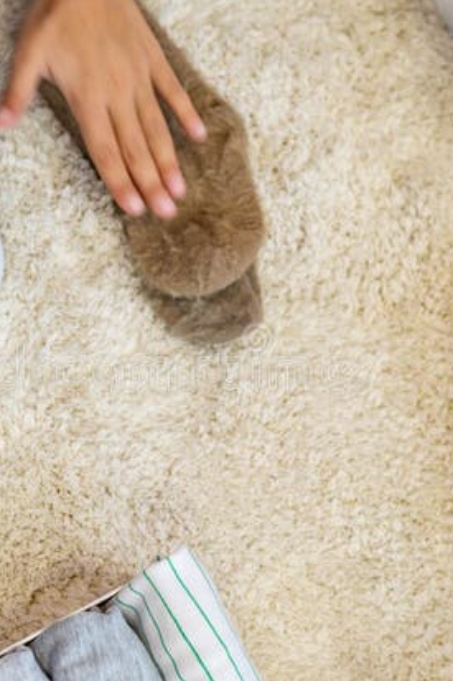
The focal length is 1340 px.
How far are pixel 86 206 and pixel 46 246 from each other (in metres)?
0.05

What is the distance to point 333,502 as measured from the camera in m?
1.16

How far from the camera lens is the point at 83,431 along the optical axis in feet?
3.72

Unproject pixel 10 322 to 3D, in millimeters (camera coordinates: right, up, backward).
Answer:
(-185, 15, -1142)

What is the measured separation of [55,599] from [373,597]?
0.89 ft

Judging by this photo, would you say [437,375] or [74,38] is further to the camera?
[437,375]

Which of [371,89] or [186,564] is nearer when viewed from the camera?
[186,564]

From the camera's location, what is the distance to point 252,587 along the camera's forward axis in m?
1.14

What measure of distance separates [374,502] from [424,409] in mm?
95

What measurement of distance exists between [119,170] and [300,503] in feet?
1.08

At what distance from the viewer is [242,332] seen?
1.15 metres

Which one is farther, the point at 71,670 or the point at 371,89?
the point at 371,89

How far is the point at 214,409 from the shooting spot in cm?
116

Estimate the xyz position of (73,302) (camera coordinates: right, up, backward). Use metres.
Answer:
(-0.13, 0.03, -1.15)

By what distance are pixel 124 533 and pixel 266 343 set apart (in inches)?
8.1

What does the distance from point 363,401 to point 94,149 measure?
13.1 inches

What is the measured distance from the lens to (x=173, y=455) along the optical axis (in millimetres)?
1143

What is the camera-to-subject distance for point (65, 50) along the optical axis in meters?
1.01

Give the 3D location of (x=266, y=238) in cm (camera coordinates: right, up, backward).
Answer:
(3, 9, -118)

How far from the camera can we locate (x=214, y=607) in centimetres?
100

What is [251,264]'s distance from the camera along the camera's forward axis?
113 cm
